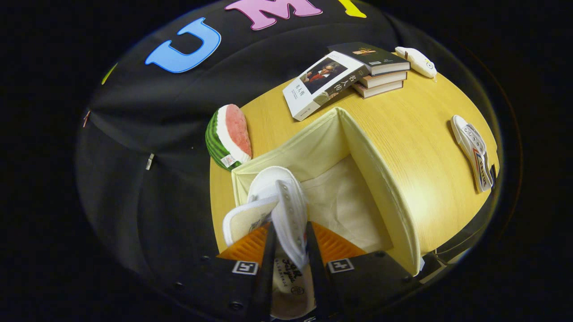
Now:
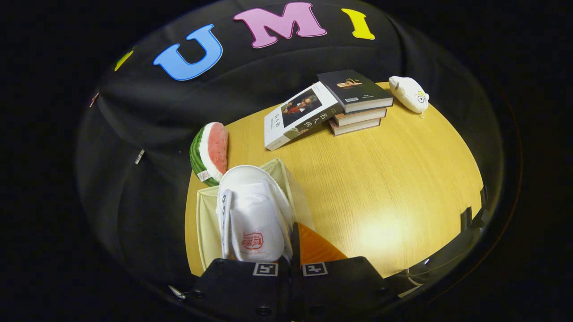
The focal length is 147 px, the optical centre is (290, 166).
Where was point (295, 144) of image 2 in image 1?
[325, 111]
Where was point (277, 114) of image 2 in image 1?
[297, 84]
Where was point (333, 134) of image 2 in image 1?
[362, 97]
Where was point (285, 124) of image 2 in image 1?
[312, 91]
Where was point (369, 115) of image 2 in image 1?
[393, 77]
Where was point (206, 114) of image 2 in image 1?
[215, 101]
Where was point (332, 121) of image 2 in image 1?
[359, 84]
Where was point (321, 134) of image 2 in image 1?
[350, 98]
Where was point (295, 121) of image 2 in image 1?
[323, 86]
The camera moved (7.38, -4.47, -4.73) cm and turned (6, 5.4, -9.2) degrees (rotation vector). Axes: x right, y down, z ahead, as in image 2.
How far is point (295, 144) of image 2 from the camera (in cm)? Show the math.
In image 1: (325, 111)
Lens distortion: too large to triangulate
Depth by eye ≈ 46.6 cm
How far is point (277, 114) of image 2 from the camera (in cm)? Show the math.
In image 1: (297, 84)
Lens distortion: too large to triangulate
Depth by eye ≈ 48.4 cm
